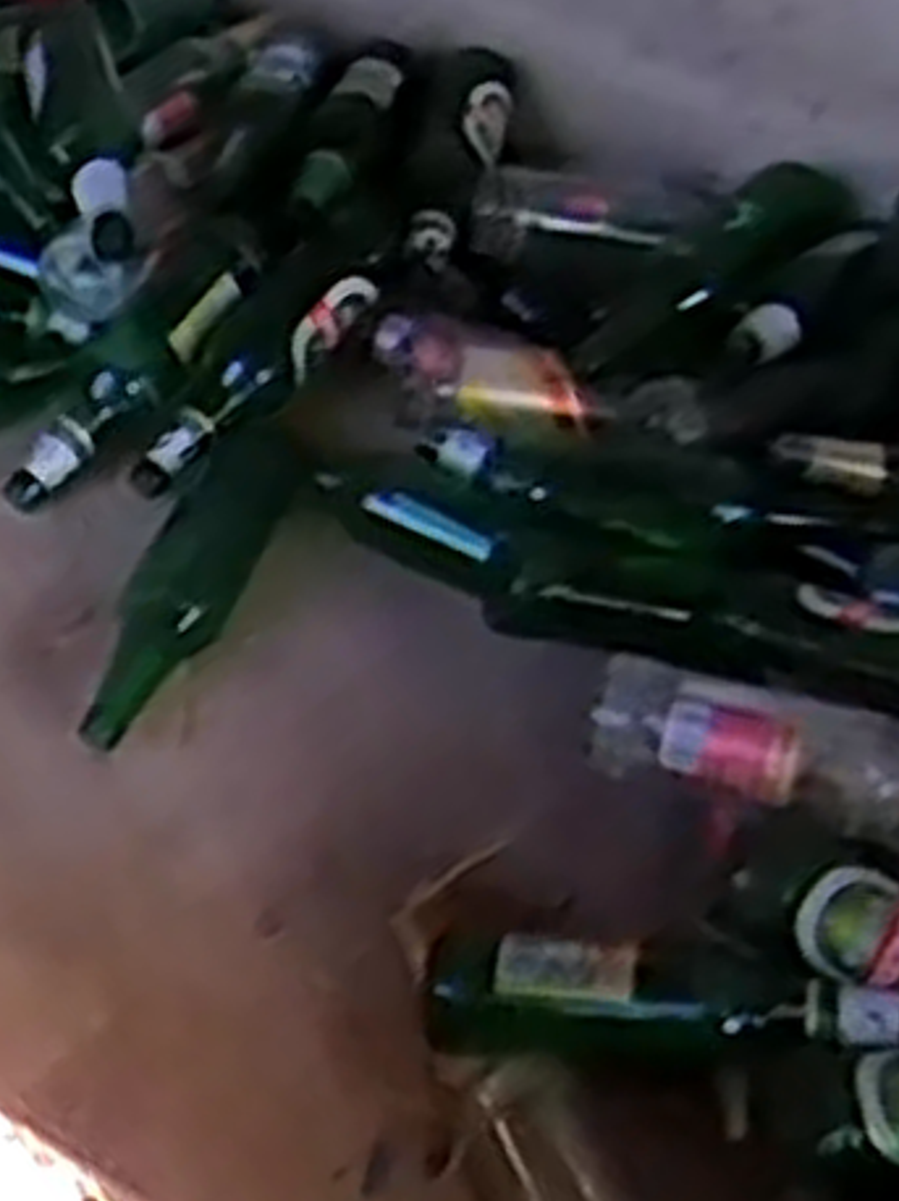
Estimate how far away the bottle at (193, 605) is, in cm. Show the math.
Endpoints: (280, 422), (88, 747)
True size: about 23.4 cm
Apparent size = sqrt((280 - 88)^2 + (747 - 422)^2) = 377 px
Focal length: about 1850 px
Distance from the camera = focal length * true size / apparent size = 1850 * 23.4 / 377 = 114.8 cm
